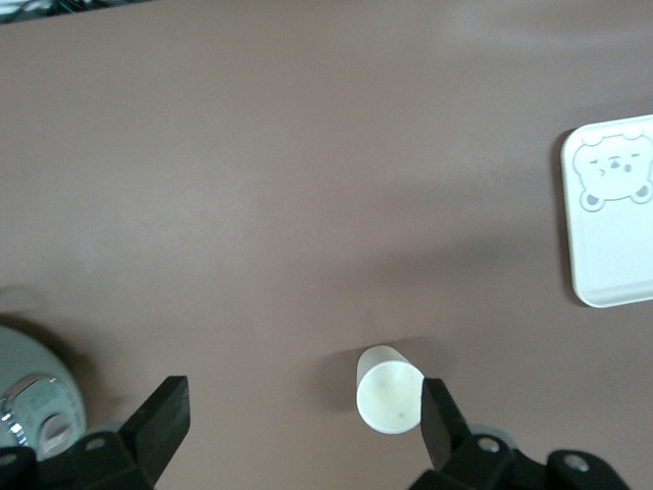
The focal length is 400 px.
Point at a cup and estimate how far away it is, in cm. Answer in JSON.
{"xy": [389, 382], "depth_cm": 41.2}
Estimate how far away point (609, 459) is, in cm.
51.2
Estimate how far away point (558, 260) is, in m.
0.485
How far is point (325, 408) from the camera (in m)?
0.492
